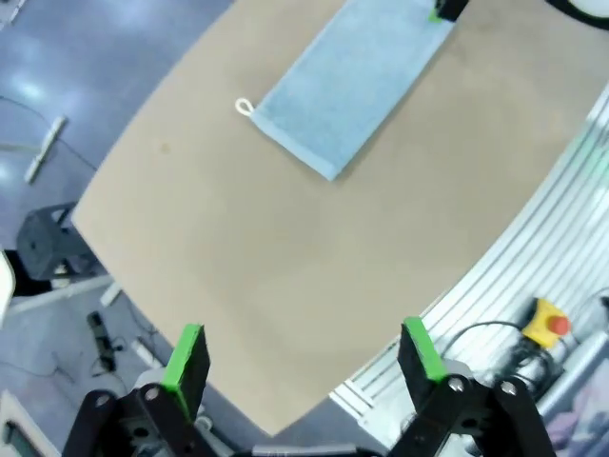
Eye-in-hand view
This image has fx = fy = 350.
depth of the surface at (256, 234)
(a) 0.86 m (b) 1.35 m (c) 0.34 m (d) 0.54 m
(d)
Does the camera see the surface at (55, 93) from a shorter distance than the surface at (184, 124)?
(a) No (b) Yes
(a)
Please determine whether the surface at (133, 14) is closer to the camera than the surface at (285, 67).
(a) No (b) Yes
(a)
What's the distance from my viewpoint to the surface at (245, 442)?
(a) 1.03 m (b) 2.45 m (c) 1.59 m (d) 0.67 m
(c)
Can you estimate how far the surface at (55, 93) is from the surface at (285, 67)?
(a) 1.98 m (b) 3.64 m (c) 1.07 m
(a)
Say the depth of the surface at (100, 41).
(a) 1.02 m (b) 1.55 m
(b)
